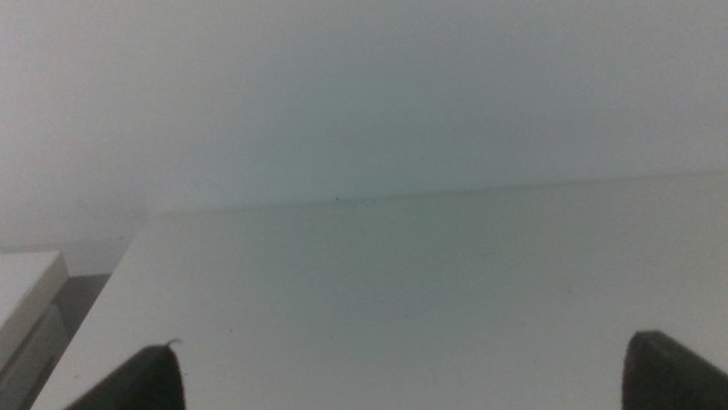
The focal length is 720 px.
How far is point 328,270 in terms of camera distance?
536mm

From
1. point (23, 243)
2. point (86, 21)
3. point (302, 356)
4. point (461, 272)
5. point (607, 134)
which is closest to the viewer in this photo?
point (302, 356)

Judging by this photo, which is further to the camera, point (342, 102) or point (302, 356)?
point (342, 102)

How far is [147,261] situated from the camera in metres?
0.57

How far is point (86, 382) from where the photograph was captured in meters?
0.44

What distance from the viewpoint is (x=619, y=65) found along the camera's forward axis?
594mm

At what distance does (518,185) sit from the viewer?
641 millimetres

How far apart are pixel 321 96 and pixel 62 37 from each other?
21.1 centimetres

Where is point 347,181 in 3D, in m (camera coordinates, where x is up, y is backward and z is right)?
(0.021, -0.640, -0.015)

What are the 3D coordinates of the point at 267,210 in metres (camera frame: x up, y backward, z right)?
(-0.005, -0.640, -0.085)

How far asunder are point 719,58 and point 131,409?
609mm

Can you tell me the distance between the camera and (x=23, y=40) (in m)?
0.58

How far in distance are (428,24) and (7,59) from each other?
0.34 metres

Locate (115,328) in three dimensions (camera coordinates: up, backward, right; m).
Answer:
(-0.083, -0.490, -0.167)

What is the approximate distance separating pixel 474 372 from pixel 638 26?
33.2 centimetres

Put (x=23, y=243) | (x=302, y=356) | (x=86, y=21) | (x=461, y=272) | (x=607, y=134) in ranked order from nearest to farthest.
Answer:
1. (x=302, y=356)
2. (x=461, y=272)
3. (x=86, y=21)
4. (x=607, y=134)
5. (x=23, y=243)

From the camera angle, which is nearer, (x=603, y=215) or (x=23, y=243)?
(x=603, y=215)

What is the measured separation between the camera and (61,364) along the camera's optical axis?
45.5cm

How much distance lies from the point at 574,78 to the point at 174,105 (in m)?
0.34

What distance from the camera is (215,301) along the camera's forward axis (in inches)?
20.07

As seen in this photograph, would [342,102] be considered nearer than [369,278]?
No

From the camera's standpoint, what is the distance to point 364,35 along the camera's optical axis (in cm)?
58.3

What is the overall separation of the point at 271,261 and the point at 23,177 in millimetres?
249
